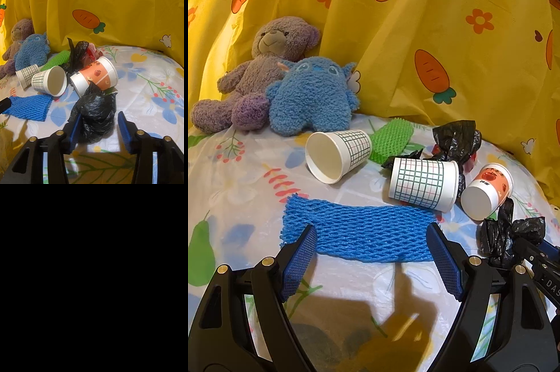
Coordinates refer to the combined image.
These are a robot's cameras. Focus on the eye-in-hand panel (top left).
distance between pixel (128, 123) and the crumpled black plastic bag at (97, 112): 1.4 inches.
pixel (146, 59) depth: 11.3 inches.
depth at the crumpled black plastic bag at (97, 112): 4.3 inches.
